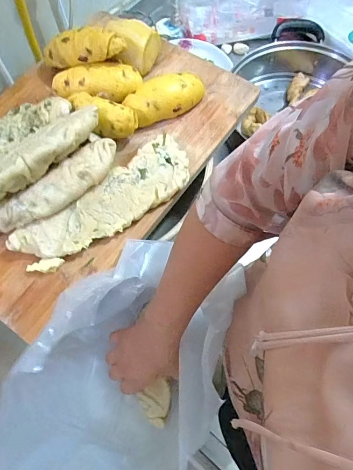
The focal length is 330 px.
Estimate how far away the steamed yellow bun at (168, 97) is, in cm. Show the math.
Edge pixels: (125, 105), (201, 81)
True span ≈ 11.2 cm
Span in pixels = sqrt((201 - 125)^2 + (105 - 81)^2) = 80 px
Depth = focal length * true span / span in pixels = 330 * 11.2 / 80 = 46.2 cm
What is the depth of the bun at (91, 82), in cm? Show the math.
Edge pixels: (53, 77), (140, 85)
True span ≈ 12.4 cm
Span in pixels = sqrt((140 - 53)^2 + (85 - 77)^2) = 87 px
Depth = focal length * true span / span in pixels = 330 * 12.4 / 87 = 47.0 cm
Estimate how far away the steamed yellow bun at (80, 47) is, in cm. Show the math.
Edge pixels: (43, 58), (125, 43)
True span ≈ 11.6 cm
Span in pixels = sqrt((125 - 43)^2 + (58 - 43)^2) = 83 px
Depth = focal length * true span / span in pixels = 330 * 11.6 / 83 = 46.1 cm
